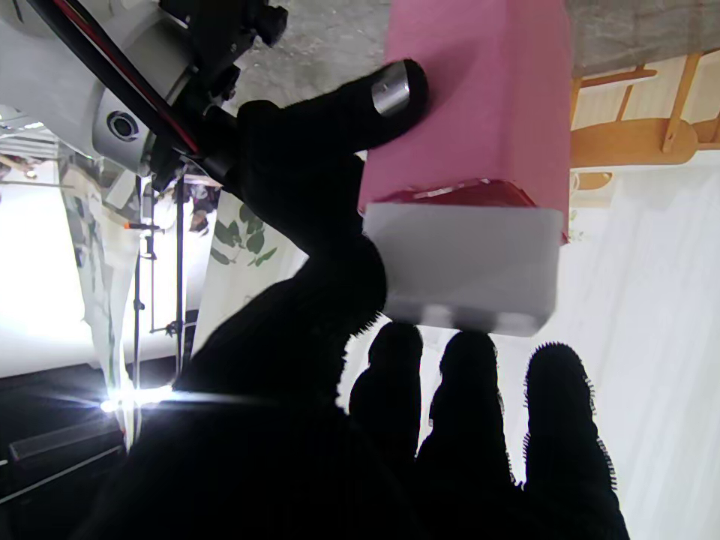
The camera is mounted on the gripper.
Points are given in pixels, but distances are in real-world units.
distance from the spot at pixel (223, 312) to the spot at pixel (703, 388) is roughly 1.074 m
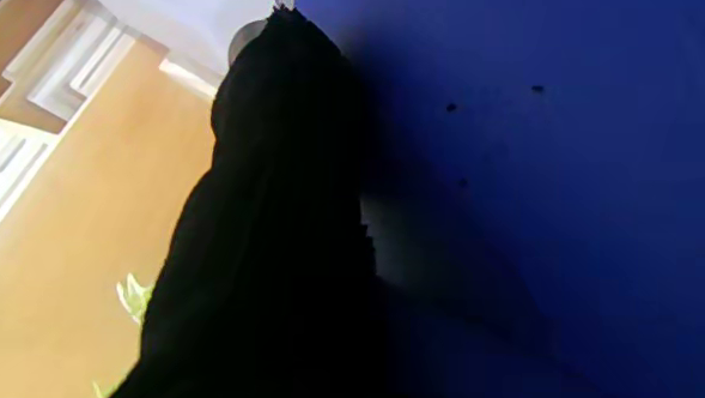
distance from the spot at pixel (127, 198) to the spot at pixel (0, 341) is roughly 0.111 m
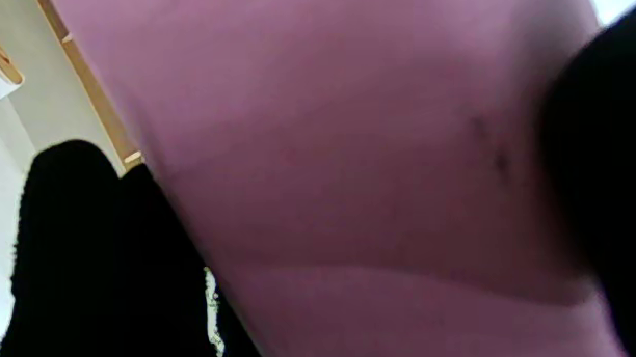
distance from the spot at pixel (518, 57) to the pink scraper @ (345, 209) is roughly 0.027 m
